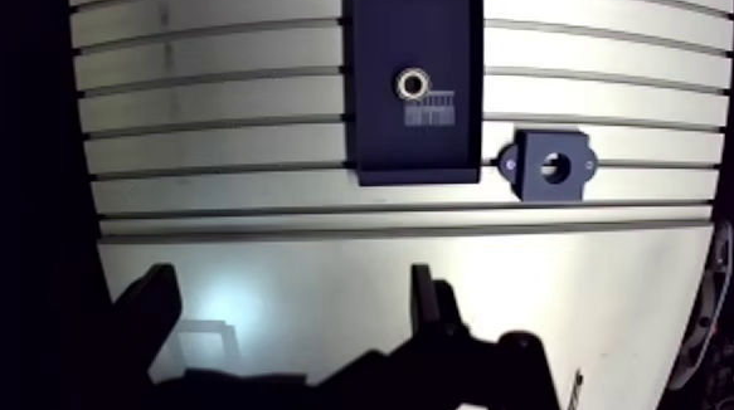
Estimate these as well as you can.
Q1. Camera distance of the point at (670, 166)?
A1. The camera is 51.6 cm from the point at (670, 166).

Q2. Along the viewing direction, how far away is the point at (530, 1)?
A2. Looks like 45.0 cm.

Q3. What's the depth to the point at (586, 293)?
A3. Roughly 55.4 cm.

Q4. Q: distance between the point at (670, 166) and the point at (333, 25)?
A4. Looks like 43.6 cm.

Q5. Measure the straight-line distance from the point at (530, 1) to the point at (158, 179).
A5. 44.7 cm

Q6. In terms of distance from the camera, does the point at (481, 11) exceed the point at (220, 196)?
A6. no

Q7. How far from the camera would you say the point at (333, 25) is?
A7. The camera is 46.0 cm from the point at (333, 25).

